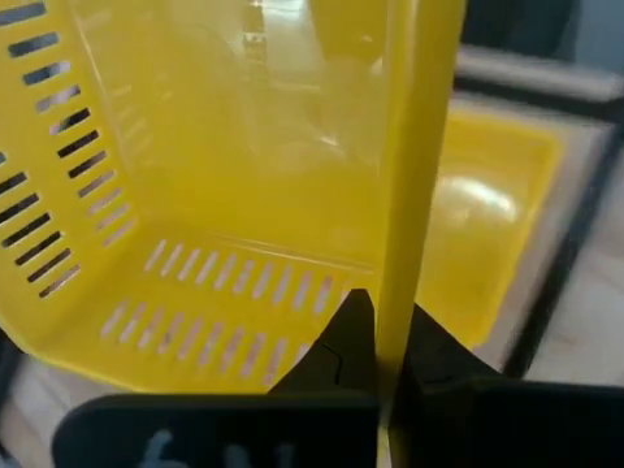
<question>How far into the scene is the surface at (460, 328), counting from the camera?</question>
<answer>approximately 300 mm</answer>
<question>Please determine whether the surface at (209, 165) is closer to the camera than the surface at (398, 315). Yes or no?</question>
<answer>no</answer>
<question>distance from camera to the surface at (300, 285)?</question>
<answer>approximately 194 mm</answer>
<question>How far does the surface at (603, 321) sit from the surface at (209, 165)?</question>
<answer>approximately 332 mm</answer>
